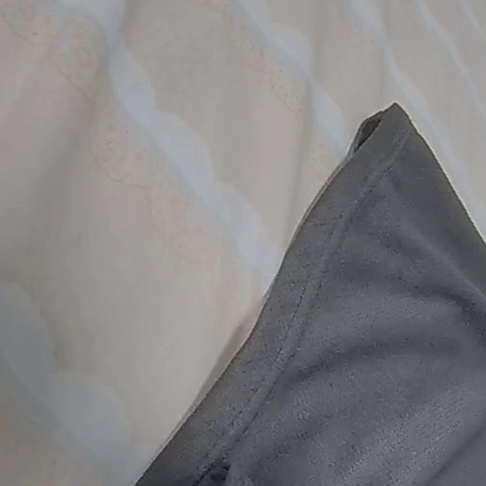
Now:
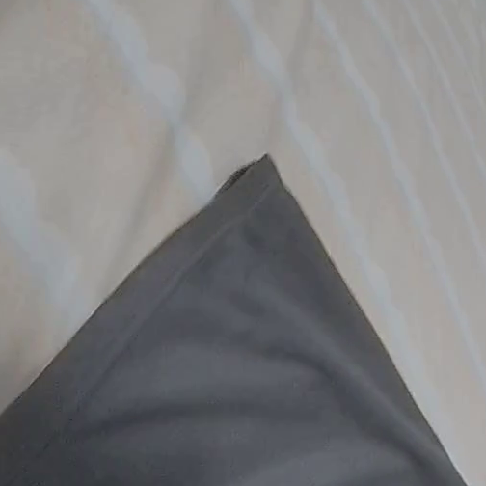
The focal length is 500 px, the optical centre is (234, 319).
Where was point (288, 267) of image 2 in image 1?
[426, 209]
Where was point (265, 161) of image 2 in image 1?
[394, 110]
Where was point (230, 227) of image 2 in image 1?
[379, 174]
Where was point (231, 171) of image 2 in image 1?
[360, 122]
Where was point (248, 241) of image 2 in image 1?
[393, 186]
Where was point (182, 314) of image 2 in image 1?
[350, 261]
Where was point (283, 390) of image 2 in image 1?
[435, 325]
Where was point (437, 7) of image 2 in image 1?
out of view
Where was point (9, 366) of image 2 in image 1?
[217, 325]
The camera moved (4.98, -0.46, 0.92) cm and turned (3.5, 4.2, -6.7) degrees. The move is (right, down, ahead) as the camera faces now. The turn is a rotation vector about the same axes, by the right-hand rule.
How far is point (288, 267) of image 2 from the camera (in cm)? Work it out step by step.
Match in image 1: (426, 209)
Lens distortion: too large to triangulate
Depth ≈ 20.6 cm
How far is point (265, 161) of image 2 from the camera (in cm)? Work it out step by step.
Match in image 1: (394, 110)
Lens distortion: too large to triangulate
Depth ≈ 20.3 cm
